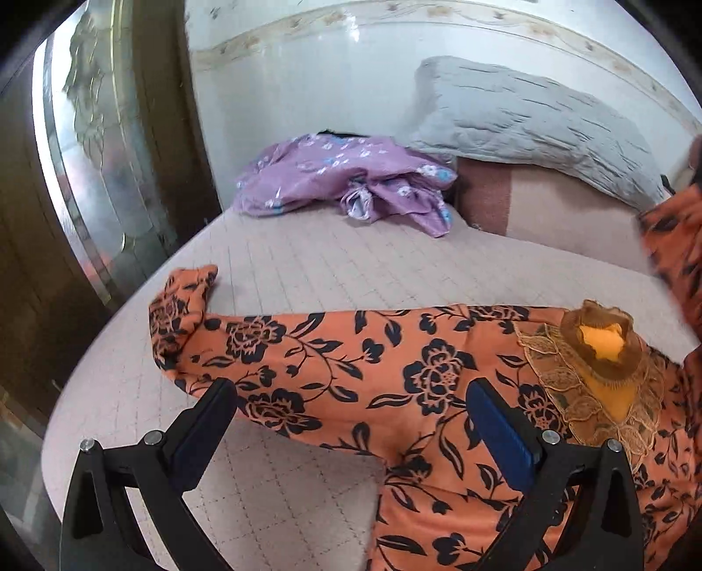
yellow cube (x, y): not visible
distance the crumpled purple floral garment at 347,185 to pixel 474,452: 0.415 m
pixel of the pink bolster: 562,211
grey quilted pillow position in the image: 527,119
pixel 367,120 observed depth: 0.664 m
